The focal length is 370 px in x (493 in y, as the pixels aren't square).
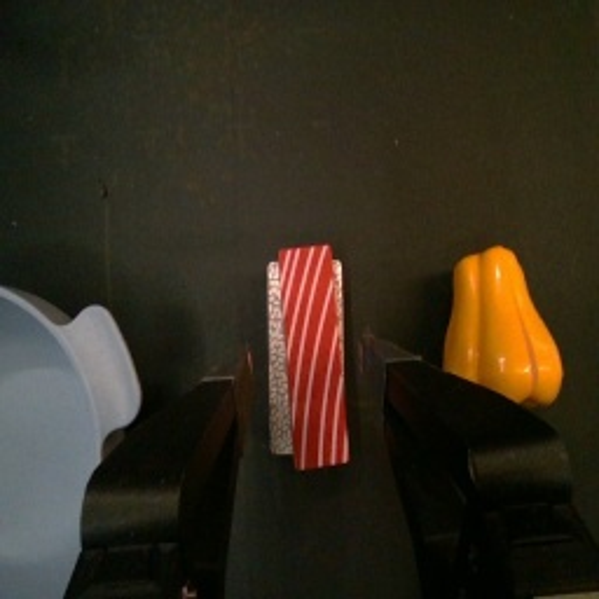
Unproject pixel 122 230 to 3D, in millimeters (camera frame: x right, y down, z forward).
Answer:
(-92, -28, 188)

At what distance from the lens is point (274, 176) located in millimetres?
196

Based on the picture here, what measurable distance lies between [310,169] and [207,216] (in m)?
0.057

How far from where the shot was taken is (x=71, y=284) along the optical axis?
0.186 metres

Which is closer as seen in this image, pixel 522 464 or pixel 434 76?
pixel 522 464

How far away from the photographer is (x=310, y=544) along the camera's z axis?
0.191 meters

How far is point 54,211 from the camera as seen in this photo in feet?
0.611

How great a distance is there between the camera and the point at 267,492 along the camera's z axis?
190mm

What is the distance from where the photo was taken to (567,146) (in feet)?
0.666

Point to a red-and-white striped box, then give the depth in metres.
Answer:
(312, 352), 0.165 metres

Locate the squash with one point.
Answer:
(504, 328)

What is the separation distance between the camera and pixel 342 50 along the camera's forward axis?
19.7 cm

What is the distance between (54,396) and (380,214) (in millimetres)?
177

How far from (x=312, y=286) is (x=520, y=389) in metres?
0.091

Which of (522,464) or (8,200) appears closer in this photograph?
(522,464)

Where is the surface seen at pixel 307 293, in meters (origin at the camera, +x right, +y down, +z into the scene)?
(0.003, -0.003, 0.167)

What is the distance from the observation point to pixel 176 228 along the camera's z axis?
190mm

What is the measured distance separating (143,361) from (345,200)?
12.3cm

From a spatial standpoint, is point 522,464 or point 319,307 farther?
point 319,307
